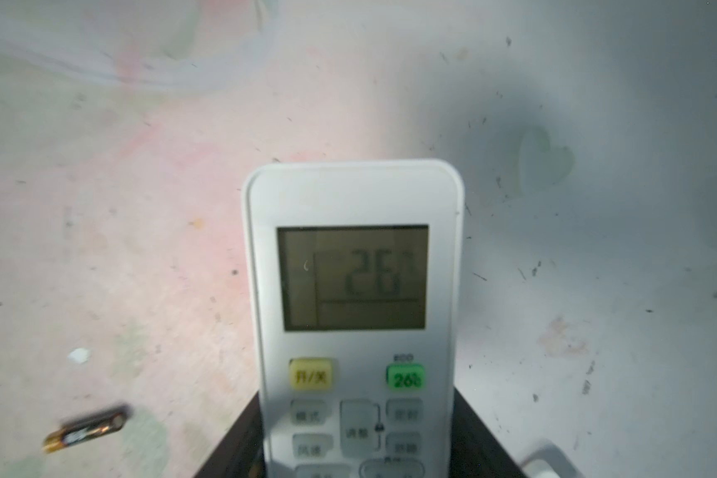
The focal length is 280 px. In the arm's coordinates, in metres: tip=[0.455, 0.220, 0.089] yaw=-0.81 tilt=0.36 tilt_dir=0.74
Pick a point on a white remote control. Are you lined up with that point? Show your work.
White remote control: pixel (352, 276)
Where the gripper would land: (349, 401)
Offset right in the picture ≈ 0.000 m
Offset up in the picture ≈ 0.044 m
Picture right, in the arm's axes = (cos(yaw), sin(yaw)) = (cos(-0.81), sin(-0.81)) = (0.689, -0.724)
Picture up, in the arm's axes = (-sin(yaw), cos(yaw)) = (0.724, 0.689)
Move = offset right · picture right + offset up · picture up = 0.000 · (0.689, -0.724) + 0.044 · (0.724, 0.689) = (0.032, 0.030) m
Goal = tip + move = (0.455, 0.220) + (0.032, 0.030) = (0.487, 0.250) m
Distance to move = √(0.032² + 0.030²) = 0.044 m
Lined up (within 0.02 m)? 0.044 ≥ 0.02, so no
